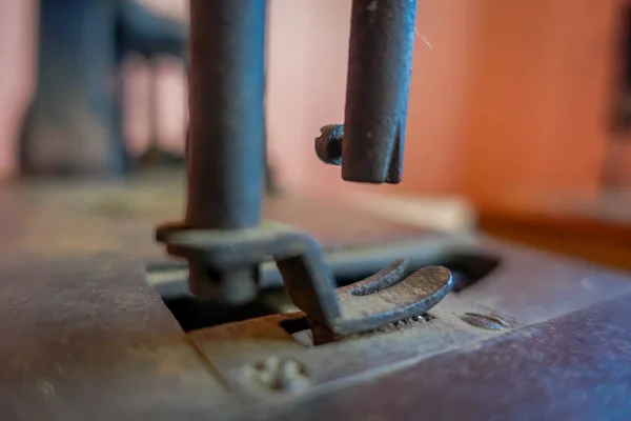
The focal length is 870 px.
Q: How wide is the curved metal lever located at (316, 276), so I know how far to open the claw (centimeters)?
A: about 1.1 cm
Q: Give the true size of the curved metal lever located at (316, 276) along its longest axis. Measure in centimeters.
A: about 3.4 cm
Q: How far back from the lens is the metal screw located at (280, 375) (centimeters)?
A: about 9.8 cm
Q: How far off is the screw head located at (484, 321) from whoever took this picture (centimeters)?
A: about 11.8 cm
